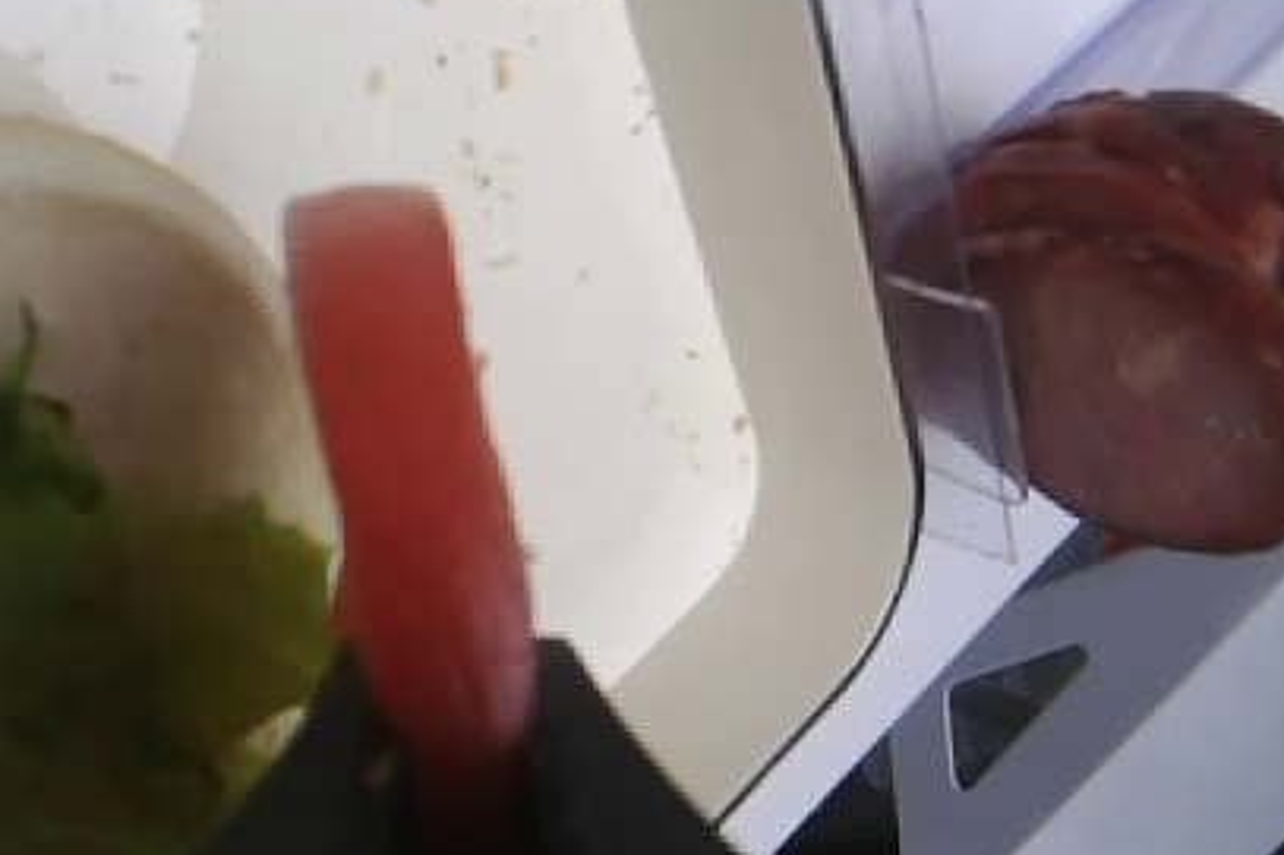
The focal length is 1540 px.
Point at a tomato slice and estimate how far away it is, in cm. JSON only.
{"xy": [436, 604], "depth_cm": 10.3}
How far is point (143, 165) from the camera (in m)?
0.155
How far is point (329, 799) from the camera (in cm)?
9.0
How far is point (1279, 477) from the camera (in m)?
0.204
